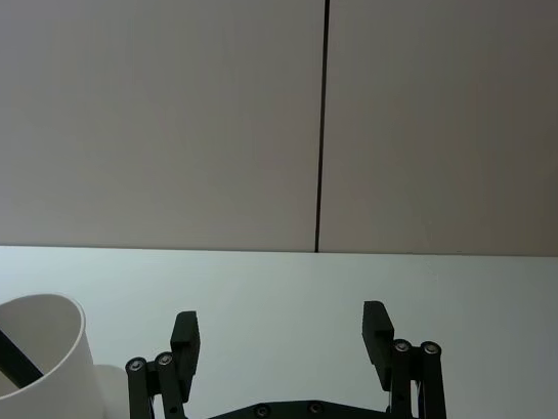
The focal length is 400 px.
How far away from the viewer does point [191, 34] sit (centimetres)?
~43.8 cm
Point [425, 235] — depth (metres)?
~0.567 m
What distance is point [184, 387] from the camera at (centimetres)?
~14.5 cm
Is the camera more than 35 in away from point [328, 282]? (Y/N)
N
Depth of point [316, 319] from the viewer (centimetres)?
~48.0 cm
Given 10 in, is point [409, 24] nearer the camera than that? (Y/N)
N
